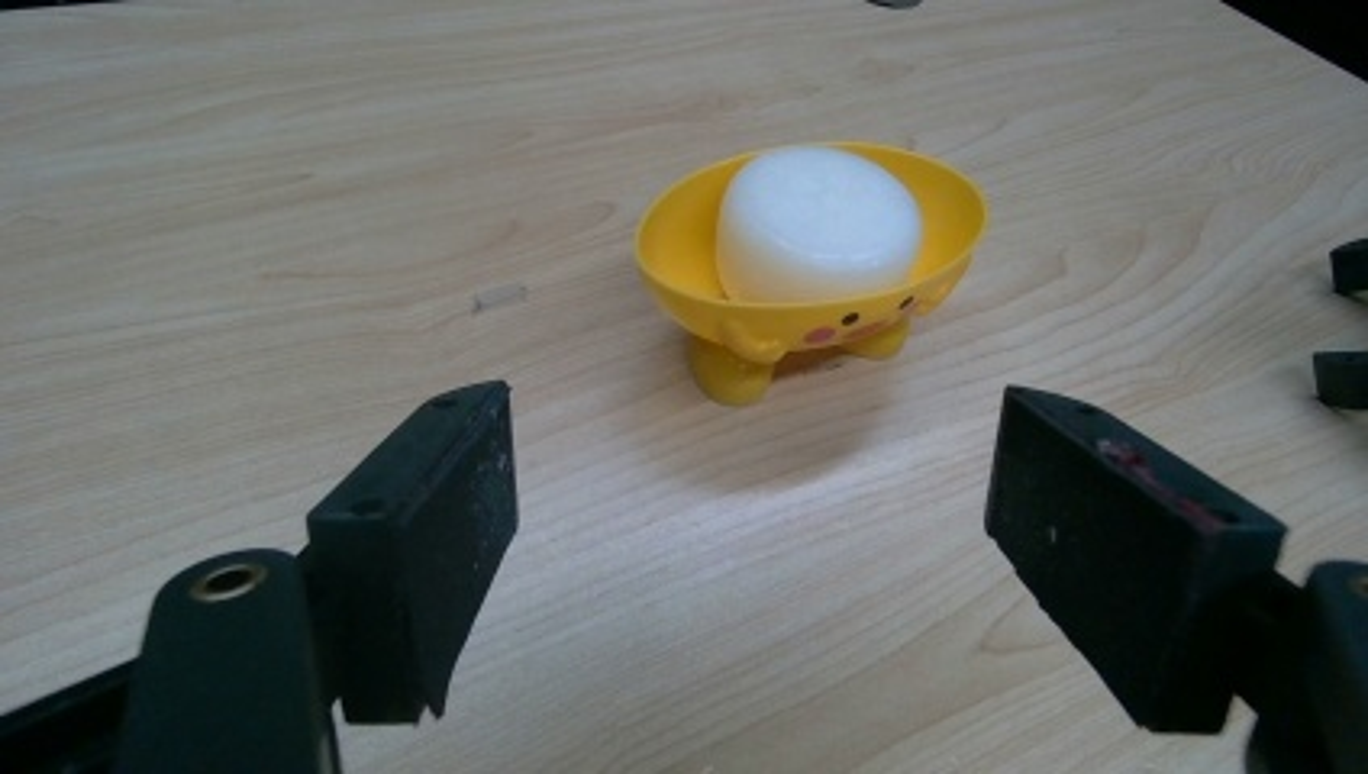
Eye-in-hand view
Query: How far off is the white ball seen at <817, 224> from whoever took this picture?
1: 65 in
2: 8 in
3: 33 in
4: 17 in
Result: 2
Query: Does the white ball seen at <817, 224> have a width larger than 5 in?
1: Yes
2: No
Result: 2
